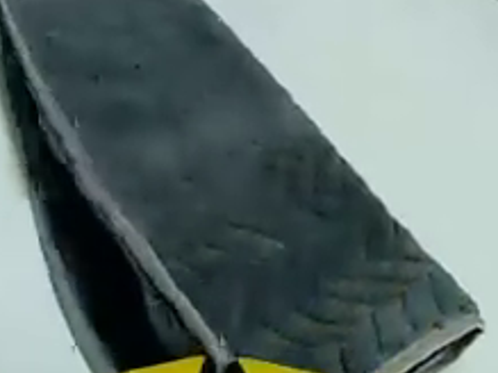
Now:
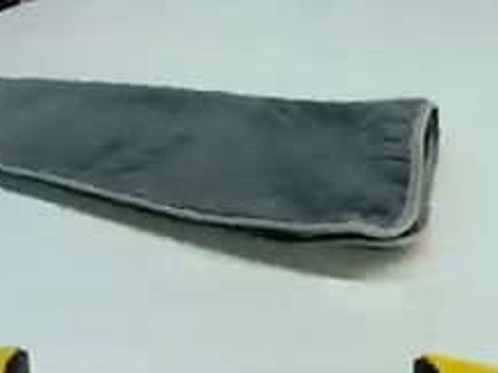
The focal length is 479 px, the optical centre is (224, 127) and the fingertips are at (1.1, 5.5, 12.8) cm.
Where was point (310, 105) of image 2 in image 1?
[352, 189]
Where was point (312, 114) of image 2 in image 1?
[338, 200]
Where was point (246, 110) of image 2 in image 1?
[278, 136]
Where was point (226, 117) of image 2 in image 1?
[248, 125]
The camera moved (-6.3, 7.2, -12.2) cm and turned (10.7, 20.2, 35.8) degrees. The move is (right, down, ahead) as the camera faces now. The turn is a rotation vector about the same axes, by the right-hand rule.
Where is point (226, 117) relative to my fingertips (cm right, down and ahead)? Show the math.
In image 1: (248, 125)
Lens distortion: small
Corrected for the turn = (248, 125) rotated by (-10.7, -20.2, -35.8) degrees = (107, 251)
Shift in y = 251 - 117 = 134 px
Pixels from centre = 251 - 127 = 124 px
Depth = (focal length × move down - pixels from centre × move ahead) / shift = (479 × 7.2 - 124 × (-12.2)) / 134 = (3448.8 - (-1512.8)) / 134 = 4961.6 / 134 = 37.0 cm
Right of the camera = (x - centre x) × depth / focal length = (226 - 224) × 37.0 / 479 = 0.2 cm
Down from the camera = (y - centre y) × depth / focal length = (117 - 127) × 37.0 / 479 = -0.8 cm
Offset = (right, down, depth) - fingertips = (0.2, -0.8, 37.0) - (1.1, 5.5, 12.8) = (-0.9, -6.3, 24.2) cm
Between the fingers? no
